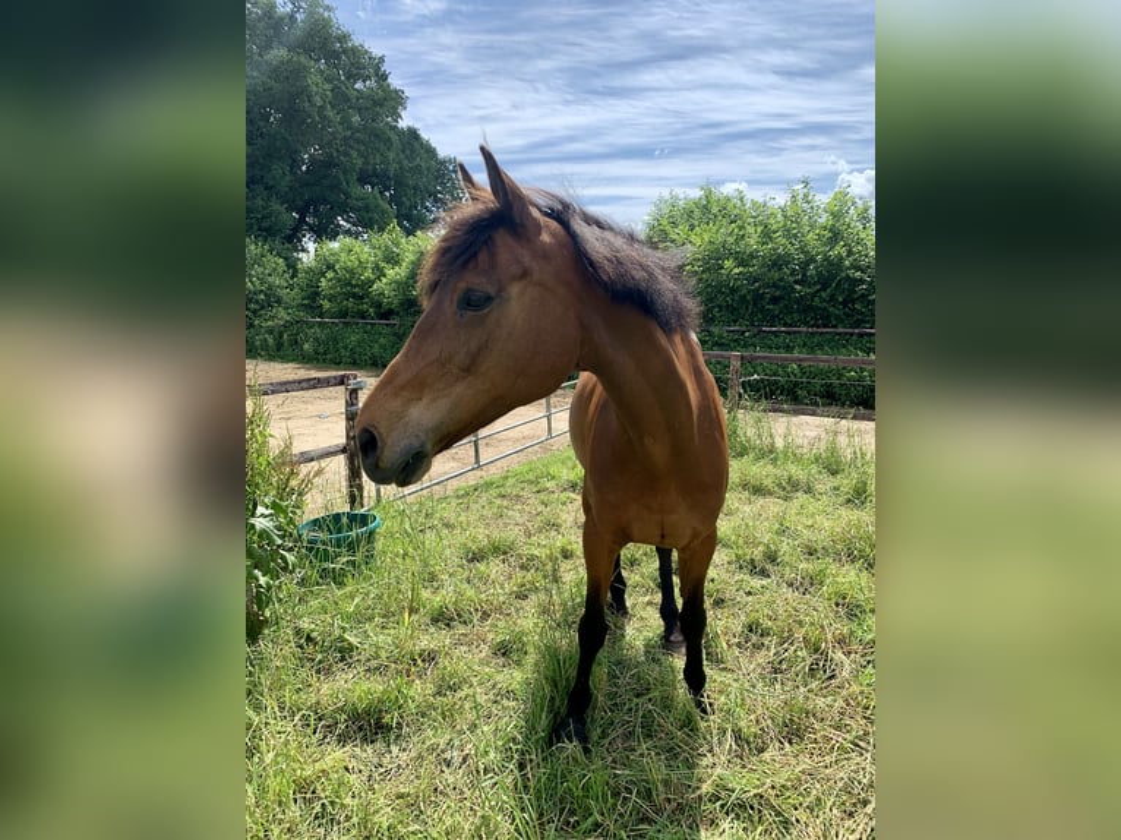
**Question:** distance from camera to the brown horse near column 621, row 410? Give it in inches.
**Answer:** It's about 93.5 in away.

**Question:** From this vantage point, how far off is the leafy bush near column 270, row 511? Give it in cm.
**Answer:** Looks like 323.5 cm.

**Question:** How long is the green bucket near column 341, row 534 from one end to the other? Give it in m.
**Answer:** I'd say 0.406 m.

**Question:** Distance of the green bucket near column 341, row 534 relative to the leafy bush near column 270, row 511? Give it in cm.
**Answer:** It comes to 44.2 cm.

